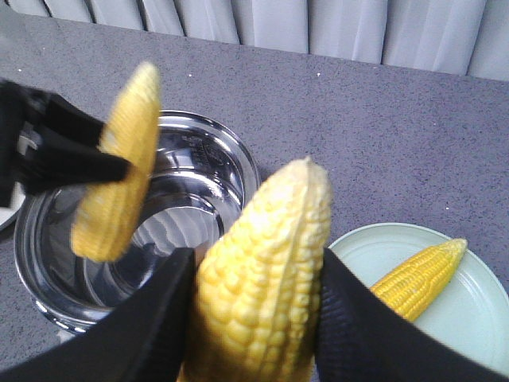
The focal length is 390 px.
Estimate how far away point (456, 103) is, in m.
0.58
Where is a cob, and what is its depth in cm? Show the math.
Location: (103, 228)
Edges: (93, 260), (154, 67)
Size in pixels = √((154 − 93)² + (260 − 67)²) = 202 px
True size ≈ 19.2 cm
Depth = focal length × true size / size in pixels = 390 × 19.2 / 202 = 37.1 cm
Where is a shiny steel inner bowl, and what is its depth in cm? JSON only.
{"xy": [205, 178], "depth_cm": 47.5}
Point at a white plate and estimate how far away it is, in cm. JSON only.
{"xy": [467, 317], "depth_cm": 39.2}
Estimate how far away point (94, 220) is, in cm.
35.3
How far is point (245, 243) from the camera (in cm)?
10.1
